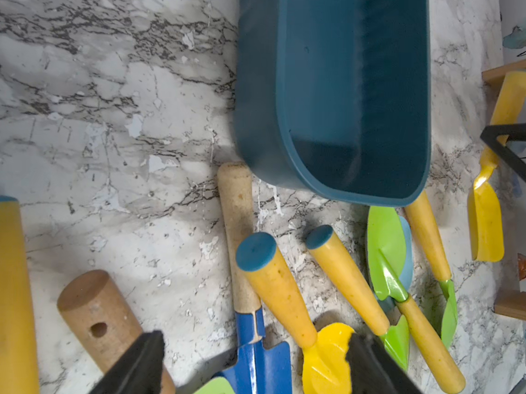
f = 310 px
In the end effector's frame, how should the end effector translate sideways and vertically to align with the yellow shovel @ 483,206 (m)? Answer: Right 0.264 metres; down 0.106 metres.
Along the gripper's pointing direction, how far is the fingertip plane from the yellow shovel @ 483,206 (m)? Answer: 0.241 metres.
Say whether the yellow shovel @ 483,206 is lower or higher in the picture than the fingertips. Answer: Higher.
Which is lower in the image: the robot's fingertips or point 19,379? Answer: Point 19,379.
